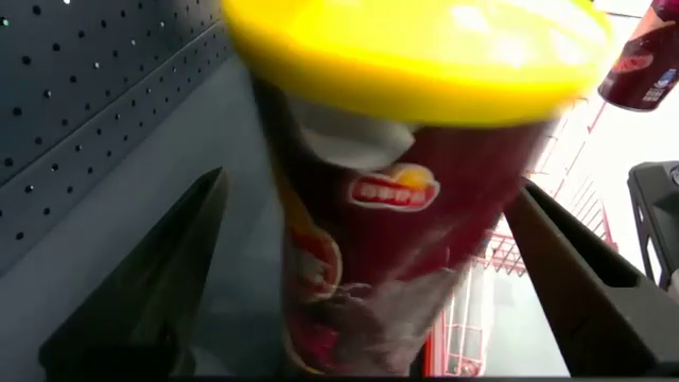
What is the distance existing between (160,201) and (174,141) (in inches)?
3.61

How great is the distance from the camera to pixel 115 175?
318 mm

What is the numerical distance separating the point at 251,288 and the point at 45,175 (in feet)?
0.591

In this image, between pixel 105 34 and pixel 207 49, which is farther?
pixel 207 49

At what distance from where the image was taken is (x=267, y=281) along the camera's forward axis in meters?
0.240

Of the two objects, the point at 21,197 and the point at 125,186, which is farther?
the point at 125,186

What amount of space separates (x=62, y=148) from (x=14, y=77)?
57mm

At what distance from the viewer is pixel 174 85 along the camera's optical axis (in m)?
0.392

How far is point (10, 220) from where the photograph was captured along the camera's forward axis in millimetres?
237

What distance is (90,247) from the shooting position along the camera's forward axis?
0.258 m

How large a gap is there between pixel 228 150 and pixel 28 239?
0.171 m

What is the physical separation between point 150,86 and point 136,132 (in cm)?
5.1

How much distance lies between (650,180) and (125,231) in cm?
65.4

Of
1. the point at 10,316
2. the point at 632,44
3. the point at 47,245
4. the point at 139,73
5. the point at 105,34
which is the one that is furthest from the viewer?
the point at 632,44

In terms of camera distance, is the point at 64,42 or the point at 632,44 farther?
the point at 632,44

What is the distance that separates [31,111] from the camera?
240mm

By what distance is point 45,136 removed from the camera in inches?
9.92

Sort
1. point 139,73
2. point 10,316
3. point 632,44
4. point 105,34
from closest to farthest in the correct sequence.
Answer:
point 10,316
point 105,34
point 139,73
point 632,44

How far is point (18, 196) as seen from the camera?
0.239 metres

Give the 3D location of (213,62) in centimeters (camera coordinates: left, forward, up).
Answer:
(17.4, 46.8, 18.9)

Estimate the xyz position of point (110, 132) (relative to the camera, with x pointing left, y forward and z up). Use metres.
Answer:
(0.210, 0.312, 0.062)

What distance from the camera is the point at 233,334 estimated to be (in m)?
0.214

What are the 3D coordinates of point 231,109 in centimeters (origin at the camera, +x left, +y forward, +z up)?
(13.0, 41.0, 10.7)
